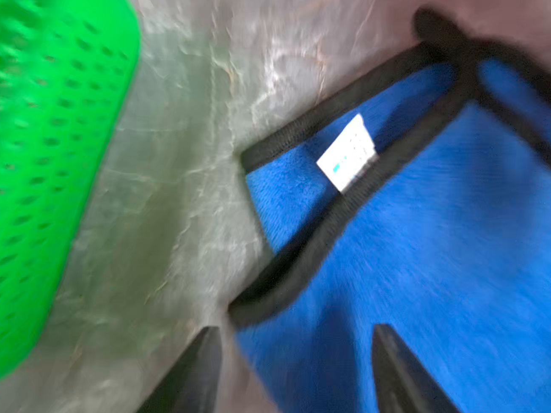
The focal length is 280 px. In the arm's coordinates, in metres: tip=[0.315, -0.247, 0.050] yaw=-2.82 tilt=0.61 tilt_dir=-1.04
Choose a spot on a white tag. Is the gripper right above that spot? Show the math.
White tag: pixel (348, 152)
Spot straight below the gripper: (305, 314)
Error right in the picture ≈ 0.020 m
Error up in the picture ≈ 0.062 m
Picture right, in the arm's axes = (cos(yaw), sin(yaw)) = (cos(-2.82), sin(-2.82)) = (-0.949, -0.316)
Picture up, in the arm's axes = (-sin(yaw), cos(yaw)) = (0.316, -0.949)
Move = error right * picture right + error up * picture up = 0.020 * (-0.949, -0.316) + 0.062 * (0.316, -0.949) = (0.001, -0.065) m
Goal = tip + move = (0.315, -0.247) + (0.001, -0.065) = (0.316, -0.312) m
Distance to move = sqrt(0.001^2 + (-0.065)^2) = 0.065 m
Lined up (within 0.02 m)? 0.065 >= 0.02, so no
